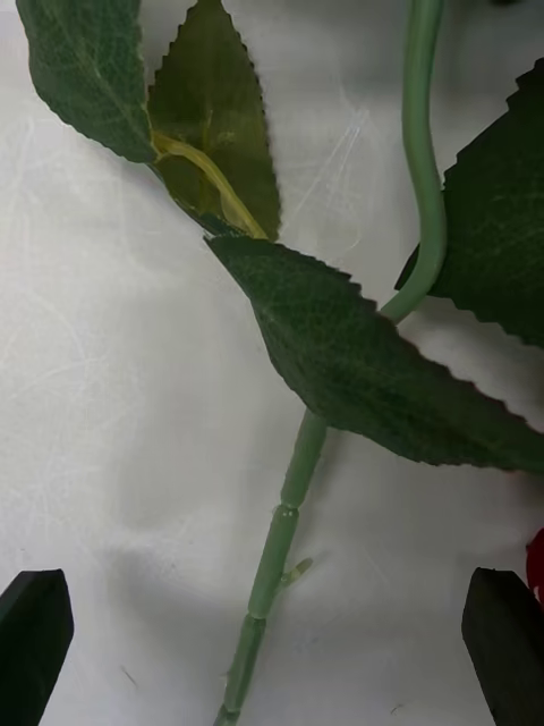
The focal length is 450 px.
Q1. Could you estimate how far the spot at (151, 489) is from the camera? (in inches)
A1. 4.7 inches

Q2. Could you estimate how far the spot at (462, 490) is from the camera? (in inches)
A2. 4.3 inches

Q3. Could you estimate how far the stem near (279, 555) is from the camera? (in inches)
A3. 4.3 inches

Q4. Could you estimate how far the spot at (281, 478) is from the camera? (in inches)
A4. 4.5 inches

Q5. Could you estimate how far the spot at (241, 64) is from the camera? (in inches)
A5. 3.6 inches

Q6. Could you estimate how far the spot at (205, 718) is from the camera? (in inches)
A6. 5.3 inches

